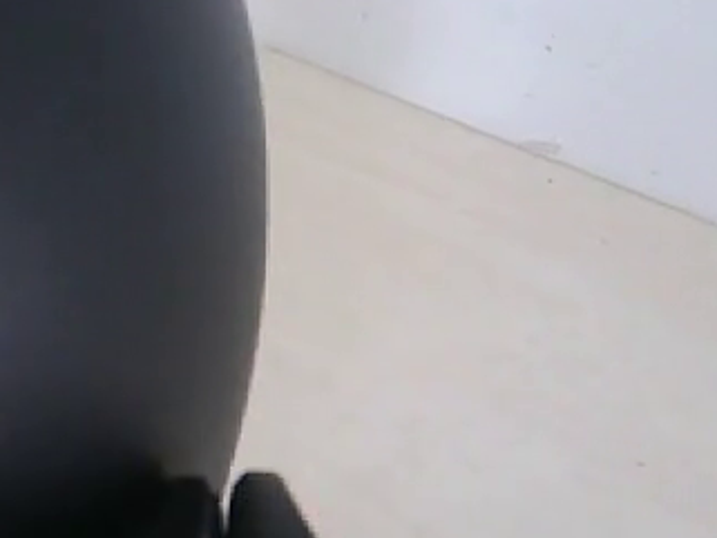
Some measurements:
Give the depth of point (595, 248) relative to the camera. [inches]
22.8 in
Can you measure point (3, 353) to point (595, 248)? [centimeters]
51.2 cm
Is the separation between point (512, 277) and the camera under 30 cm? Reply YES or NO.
NO
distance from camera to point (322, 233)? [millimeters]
570 mm
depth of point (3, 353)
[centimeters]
9.1 cm
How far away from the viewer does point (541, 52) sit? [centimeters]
56.8 cm
